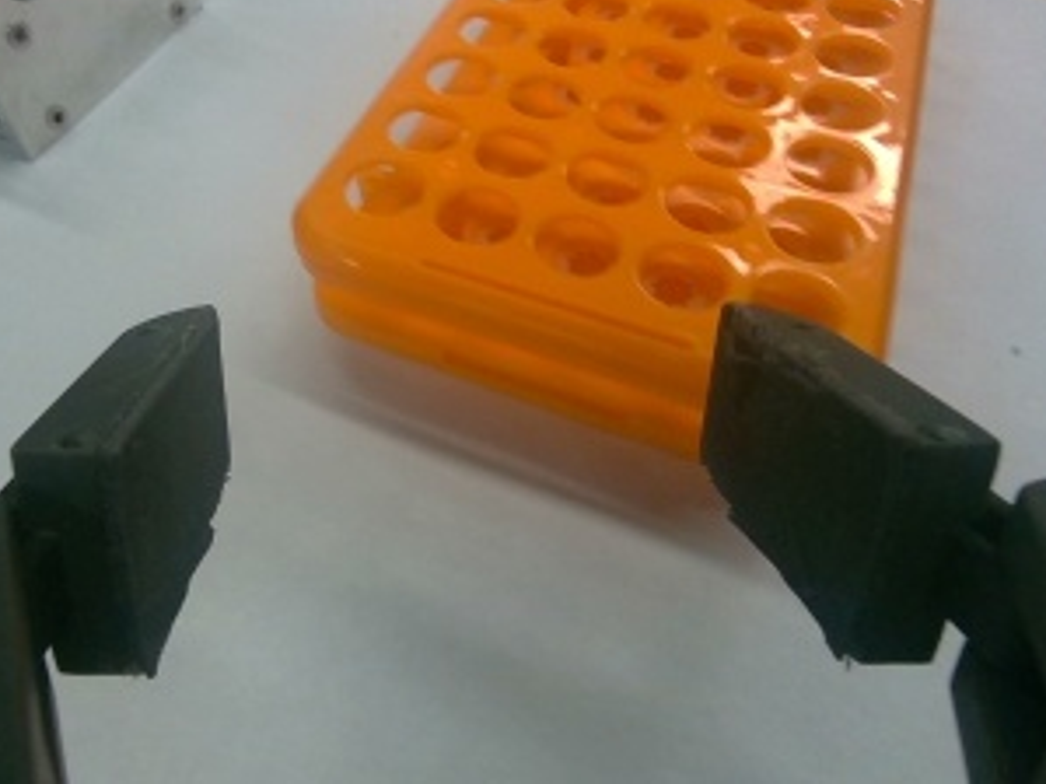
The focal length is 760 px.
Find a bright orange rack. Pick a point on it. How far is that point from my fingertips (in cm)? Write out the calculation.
Where the fingertips would meet: at (471, 408), depth ≈ 11.2 cm
Bright orange rack: at (620, 162), depth ≈ 17.4 cm
Ahead = object depth - fingertip depth = 17.4 - 11.2 = 6.2 cm
Right of the fingertips ≈ 3.9 cm
Down from the fingertips ≈ -5.2 cm
Distance = sqrt(ahead^2 + right^2 + down^2) = sqrt(6.2^2 + 3.9^2 + (-5.2)^2) = 9.0 cm
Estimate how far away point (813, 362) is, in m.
0.082
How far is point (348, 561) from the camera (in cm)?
17.3
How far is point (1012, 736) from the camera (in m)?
0.063
